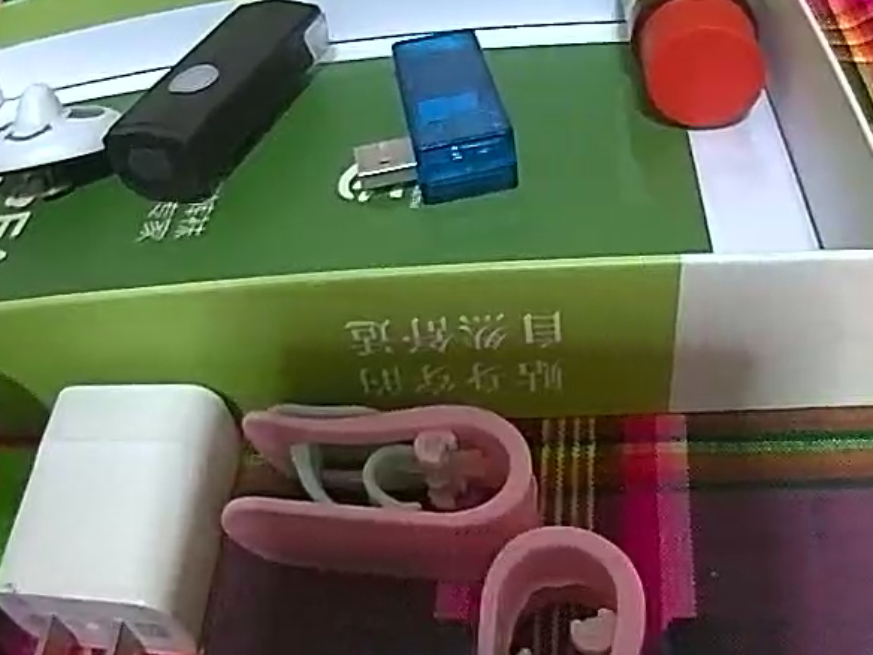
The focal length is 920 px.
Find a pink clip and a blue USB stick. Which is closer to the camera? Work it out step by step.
Pink clip: at (461, 456), depth ~ 13.6 cm
Blue USB stick: at (461, 132), depth ~ 18.5 cm
Comparison: 13.6 < 18.5
Closer: pink clip
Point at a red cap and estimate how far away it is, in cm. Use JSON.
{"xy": [701, 65], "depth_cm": 19.3}
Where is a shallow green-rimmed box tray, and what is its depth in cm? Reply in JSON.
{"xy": [793, 308], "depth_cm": 13.5}
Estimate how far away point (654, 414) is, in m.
0.15
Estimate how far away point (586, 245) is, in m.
0.18
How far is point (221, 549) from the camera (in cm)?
14.2
